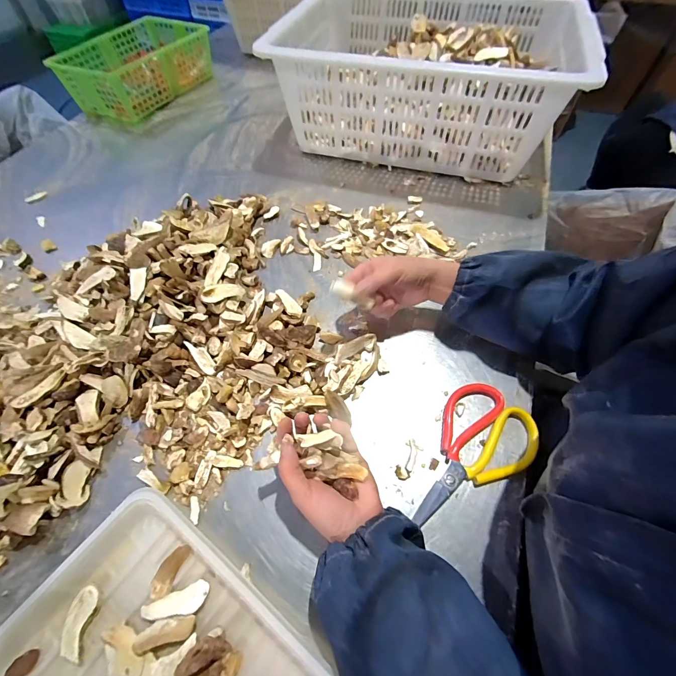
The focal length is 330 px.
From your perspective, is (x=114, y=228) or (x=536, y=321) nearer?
(x=536, y=321)

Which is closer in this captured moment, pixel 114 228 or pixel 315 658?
pixel 315 658

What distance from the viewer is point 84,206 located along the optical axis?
0.620 m

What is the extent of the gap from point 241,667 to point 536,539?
270mm

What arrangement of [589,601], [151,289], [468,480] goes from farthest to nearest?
[151,289], [468,480], [589,601]

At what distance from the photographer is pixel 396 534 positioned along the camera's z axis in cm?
27.5

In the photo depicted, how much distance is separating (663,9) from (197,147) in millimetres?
2371

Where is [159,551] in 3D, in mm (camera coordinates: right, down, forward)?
(-172, 205, 317)

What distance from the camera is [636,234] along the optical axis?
29.93 inches

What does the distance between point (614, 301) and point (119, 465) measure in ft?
1.771

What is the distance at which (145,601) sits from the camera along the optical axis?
293 millimetres

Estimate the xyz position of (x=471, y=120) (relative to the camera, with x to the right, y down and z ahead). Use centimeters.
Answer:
(21.9, -35.8, 55.6)

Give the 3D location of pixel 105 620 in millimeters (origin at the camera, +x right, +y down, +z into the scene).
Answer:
(-207, 250, 291)

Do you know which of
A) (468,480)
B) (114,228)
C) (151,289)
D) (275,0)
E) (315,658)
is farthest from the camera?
(275,0)

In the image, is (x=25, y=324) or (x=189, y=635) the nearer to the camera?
(x=189, y=635)

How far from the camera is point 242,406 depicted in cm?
39.1

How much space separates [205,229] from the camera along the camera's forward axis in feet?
1.699

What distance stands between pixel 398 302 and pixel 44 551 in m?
0.464

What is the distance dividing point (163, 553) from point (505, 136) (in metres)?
0.747

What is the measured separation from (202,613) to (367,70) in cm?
74.2

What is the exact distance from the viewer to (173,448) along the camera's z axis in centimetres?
36.9

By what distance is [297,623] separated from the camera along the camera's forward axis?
0.293 m

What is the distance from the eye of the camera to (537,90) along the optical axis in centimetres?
48.8
